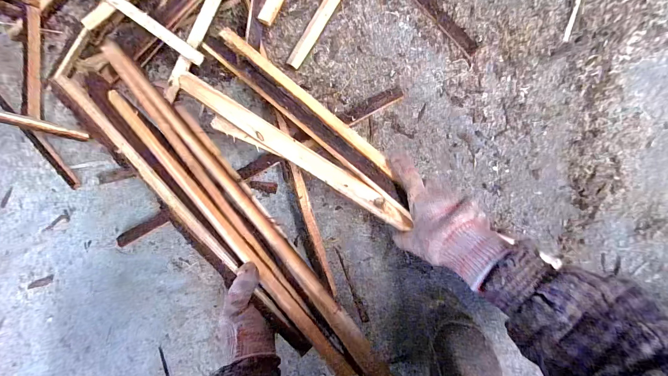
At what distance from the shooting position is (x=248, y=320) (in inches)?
15.17

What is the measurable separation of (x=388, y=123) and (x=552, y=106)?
218 mm

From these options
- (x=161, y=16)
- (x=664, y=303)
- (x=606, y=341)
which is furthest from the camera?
(x=161, y=16)

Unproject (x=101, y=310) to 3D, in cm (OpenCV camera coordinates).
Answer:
(-37.7, 19.9, 50.2)

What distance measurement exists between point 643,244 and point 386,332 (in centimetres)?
34.6

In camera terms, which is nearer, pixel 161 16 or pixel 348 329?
pixel 348 329

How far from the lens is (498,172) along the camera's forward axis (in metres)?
0.423

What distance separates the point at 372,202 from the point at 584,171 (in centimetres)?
28.4

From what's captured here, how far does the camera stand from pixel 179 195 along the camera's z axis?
0.409 meters

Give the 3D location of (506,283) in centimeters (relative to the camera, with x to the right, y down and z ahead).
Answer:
(16.4, 9.1, 29.3)

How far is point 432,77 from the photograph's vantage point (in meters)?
0.443

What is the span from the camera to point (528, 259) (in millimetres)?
297

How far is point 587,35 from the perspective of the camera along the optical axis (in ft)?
1.330

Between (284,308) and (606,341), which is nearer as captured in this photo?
(606,341)

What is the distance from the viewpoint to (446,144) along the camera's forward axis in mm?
434

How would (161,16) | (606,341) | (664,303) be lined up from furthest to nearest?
(161,16) > (664,303) > (606,341)

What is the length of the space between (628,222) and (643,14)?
0.267 meters

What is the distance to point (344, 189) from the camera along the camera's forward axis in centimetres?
39.5

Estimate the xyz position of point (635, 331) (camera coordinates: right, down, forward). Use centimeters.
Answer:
(22.5, 10.7, 23.0)

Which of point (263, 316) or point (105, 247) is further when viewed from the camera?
point (105, 247)

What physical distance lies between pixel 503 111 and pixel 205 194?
0.423 meters

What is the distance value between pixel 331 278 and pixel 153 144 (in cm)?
30.6

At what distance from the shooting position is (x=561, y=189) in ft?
1.339
